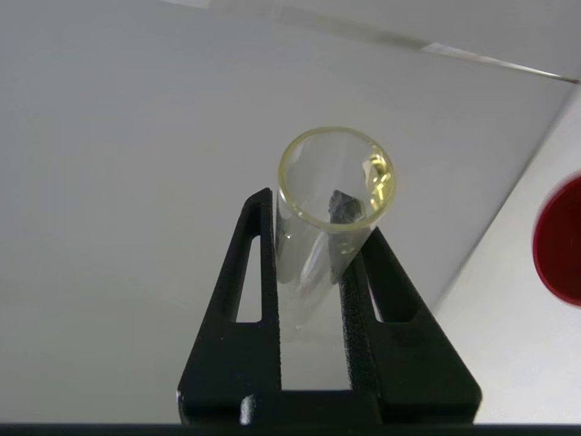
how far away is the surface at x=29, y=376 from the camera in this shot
64.7 cm

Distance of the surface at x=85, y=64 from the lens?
36.2 cm

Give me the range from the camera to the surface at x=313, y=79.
37.3 cm

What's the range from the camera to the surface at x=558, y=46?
35.4 cm

